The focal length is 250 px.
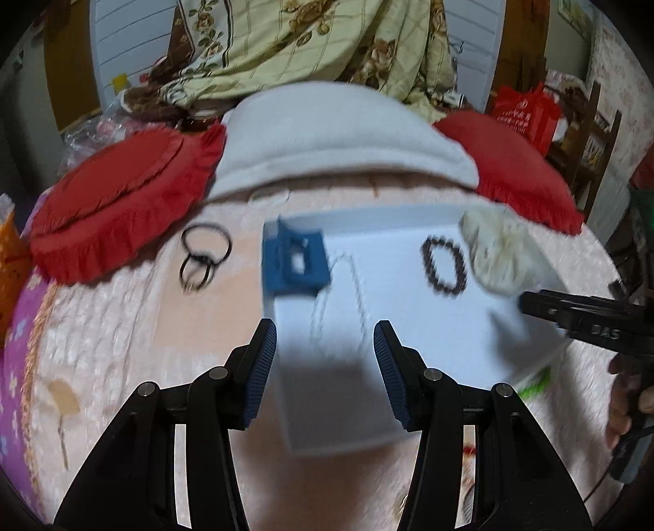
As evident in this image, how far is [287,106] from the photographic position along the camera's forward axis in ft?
0.995

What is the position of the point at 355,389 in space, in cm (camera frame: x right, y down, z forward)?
(2.5, 9.4, 17.5)

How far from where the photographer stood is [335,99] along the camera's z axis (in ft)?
1.015

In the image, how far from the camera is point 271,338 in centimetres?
11.0

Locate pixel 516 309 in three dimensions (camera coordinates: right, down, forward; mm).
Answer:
(218, 47, 219)

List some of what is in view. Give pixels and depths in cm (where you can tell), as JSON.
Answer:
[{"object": "pink bedspread", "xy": [123, 335], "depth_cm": 18.7}, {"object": "pale chain necklace", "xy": [339, 302]}, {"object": "shallow white tray", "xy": [409, 323], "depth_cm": 21.2}]

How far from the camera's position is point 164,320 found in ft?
0.650

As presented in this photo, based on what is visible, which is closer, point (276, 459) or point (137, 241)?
point (276, 459)

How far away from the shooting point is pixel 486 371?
180 millimetres

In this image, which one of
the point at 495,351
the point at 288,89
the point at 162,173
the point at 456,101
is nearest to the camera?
the point at 495,351

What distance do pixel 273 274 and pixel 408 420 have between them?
0.164 metres

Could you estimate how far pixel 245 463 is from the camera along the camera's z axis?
0.135 m

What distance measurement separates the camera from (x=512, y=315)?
0.215m

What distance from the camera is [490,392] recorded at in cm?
6.6

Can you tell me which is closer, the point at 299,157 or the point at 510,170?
the point at 299,157

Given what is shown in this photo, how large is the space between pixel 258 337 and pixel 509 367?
0.232m

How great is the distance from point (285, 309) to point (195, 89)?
0.688 m

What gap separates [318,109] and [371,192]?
14.2cm
